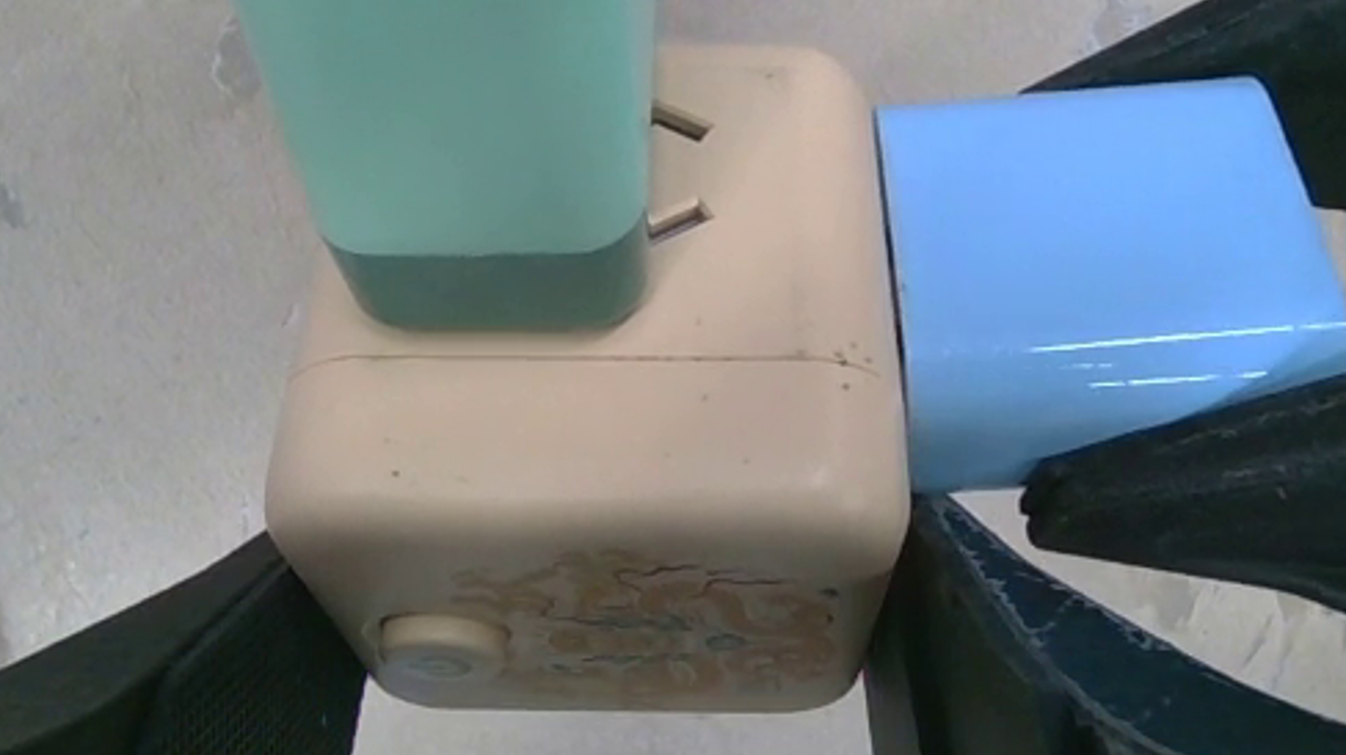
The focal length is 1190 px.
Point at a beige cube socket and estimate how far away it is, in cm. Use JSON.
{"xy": [588, 513], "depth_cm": 9.7}
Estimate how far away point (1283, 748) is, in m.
0.07
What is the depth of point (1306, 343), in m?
0.11
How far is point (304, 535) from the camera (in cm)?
9.8
